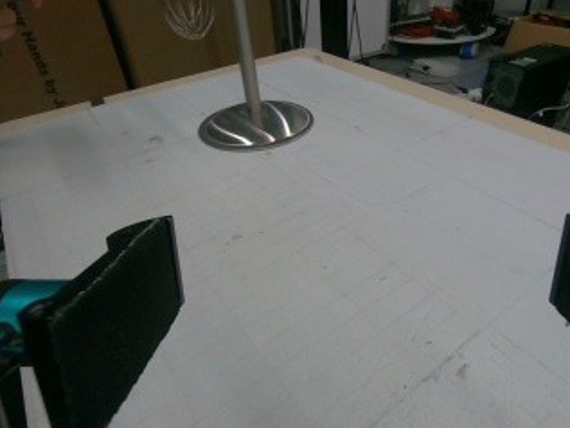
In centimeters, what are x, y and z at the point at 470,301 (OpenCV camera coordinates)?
(12.5, 5.9, 25.3)

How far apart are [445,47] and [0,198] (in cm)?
319.4

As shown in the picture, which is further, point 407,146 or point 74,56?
point 74,56

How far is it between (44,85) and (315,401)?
7.576 ft

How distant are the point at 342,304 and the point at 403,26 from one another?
299.6 cm

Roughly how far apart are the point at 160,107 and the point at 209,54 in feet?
6.425

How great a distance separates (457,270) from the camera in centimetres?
27.6

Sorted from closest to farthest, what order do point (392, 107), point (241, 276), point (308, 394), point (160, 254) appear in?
1. point (160, 254)
2. point (308, 394)
3. point (241, 276)
4. point (392, 107)

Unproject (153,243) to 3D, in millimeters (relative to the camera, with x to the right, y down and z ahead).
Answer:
(-26, 6, 81)

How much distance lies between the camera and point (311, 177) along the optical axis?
399 mm

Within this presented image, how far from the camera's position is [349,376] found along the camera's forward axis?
0.223m

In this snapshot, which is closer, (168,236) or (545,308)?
(168,236)

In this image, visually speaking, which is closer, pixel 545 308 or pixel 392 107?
pixel 545 308

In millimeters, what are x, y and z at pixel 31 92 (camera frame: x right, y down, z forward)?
(-1231, -595, 2031)

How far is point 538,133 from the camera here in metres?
0.427

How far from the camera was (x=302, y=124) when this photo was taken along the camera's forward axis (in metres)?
0.489

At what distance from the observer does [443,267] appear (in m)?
0.280

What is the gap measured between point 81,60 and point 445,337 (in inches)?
91.39

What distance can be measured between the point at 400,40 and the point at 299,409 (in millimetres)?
3000

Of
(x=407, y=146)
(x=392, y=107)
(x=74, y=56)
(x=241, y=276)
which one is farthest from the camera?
(x=74, y=56)

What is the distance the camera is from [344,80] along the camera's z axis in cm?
62.1

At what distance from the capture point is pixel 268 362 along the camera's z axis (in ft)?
0.777

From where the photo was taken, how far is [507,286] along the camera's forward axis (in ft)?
0.849
